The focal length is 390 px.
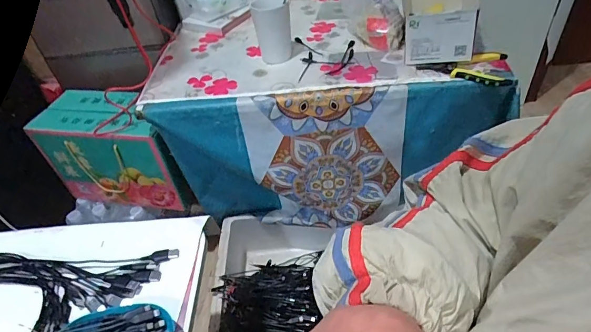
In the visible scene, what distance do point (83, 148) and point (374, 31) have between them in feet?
2.224

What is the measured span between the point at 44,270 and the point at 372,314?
1.565ft

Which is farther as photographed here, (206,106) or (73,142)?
(73,142)

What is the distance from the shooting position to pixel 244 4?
97.0 cm

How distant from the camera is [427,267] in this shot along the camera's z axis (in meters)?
0.251

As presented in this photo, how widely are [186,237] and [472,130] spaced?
1.923 ft

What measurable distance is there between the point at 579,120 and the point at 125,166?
0.847 m

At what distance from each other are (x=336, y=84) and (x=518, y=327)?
1.873ft

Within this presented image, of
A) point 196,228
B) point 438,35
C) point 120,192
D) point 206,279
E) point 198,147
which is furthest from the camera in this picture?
point 206,279

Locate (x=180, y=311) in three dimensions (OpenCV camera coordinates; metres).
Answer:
(-0.134, 0.169, 0.448)

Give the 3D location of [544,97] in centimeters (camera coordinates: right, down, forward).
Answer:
(103.5, -28.5, 160.5)

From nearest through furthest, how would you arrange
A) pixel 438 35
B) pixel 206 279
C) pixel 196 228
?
pixel 196 228 → pixel 438 35 → pixel 206 279

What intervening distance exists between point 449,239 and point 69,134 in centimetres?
81.0

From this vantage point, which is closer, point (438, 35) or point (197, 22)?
point (438, 35)

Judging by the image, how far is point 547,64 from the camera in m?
1.533

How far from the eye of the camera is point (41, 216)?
994 mm

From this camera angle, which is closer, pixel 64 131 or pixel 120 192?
pixel 64 131

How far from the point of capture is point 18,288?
488 millimetres

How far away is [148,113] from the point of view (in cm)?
73.4

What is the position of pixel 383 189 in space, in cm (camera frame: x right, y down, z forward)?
(19.9, 5.4, 87.3)

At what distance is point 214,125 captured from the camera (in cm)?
75.3

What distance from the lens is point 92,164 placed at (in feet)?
2.932

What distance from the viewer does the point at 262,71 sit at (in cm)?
80.9
